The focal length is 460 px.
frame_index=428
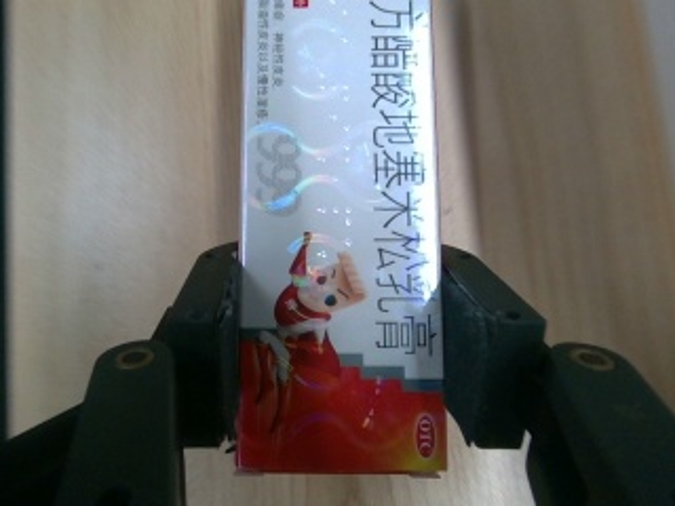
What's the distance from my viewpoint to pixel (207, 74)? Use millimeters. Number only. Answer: 138
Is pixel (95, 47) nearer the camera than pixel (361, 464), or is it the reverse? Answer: pixel (361, 464)
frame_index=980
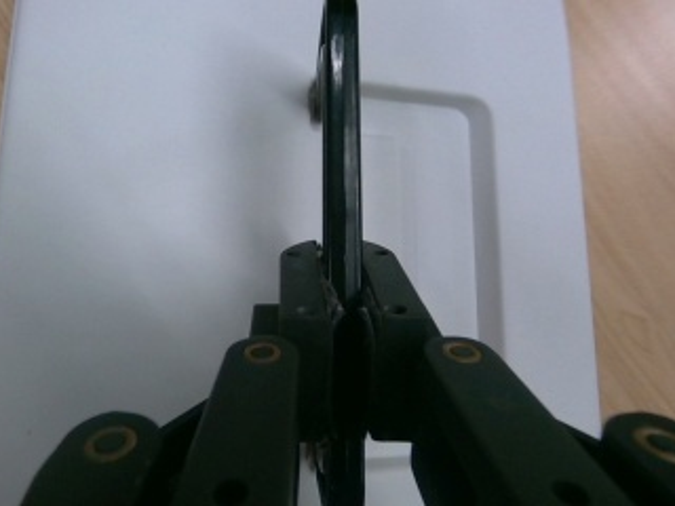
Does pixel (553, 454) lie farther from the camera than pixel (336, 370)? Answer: No
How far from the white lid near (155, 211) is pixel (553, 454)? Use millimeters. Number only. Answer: 133
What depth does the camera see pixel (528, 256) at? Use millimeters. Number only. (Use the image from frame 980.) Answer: 191
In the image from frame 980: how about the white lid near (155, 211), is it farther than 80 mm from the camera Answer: Yes
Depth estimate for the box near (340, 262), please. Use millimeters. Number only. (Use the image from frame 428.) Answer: 91
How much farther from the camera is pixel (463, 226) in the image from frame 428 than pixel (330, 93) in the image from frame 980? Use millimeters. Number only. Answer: 43
